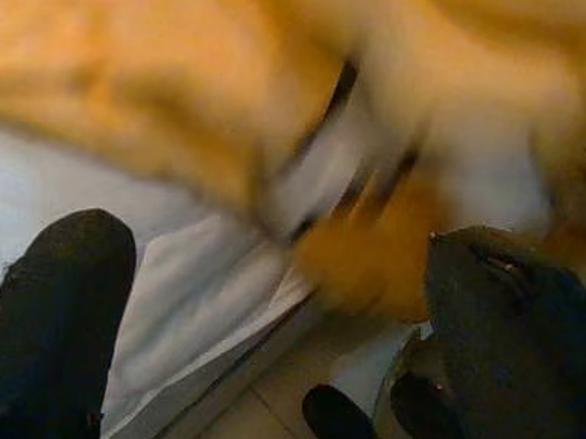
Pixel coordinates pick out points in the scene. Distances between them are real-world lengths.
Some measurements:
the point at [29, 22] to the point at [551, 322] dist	0.24 m
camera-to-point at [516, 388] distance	0.08 m
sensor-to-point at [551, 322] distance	0.08 m
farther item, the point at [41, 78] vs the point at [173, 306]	the point at [173, 306]
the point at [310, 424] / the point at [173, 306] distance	0.60 m
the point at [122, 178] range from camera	0.26 m
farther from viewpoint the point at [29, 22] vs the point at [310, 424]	the point at [310, 424]
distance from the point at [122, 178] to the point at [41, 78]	0.05 m
